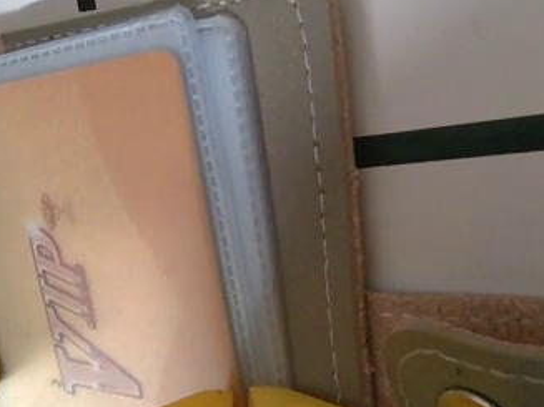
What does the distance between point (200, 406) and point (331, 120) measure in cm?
3.9

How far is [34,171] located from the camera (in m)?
0.10

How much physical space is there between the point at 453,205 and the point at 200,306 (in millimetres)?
36

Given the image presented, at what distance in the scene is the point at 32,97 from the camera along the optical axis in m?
0.10

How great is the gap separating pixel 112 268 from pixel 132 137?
0.068 ft

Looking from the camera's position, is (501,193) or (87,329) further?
(87,329)

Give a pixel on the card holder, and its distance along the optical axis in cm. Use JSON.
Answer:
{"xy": [308, 156], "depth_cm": 8.4}

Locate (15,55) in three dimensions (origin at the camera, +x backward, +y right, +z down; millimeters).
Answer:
(-100, -40, -23)

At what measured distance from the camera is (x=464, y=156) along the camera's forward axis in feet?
0.25

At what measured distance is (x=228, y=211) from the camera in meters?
0.09

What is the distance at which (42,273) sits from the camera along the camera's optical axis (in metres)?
0.11

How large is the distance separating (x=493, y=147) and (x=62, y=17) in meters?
0.07

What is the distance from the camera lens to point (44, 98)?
0.317ft

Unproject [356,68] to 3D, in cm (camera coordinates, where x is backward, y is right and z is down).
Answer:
(-8.1, 1.0, -1.7)

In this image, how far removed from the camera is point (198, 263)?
0.295ft

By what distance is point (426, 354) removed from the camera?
78 millimetres

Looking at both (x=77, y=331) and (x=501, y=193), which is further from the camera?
(x=77, y=331)
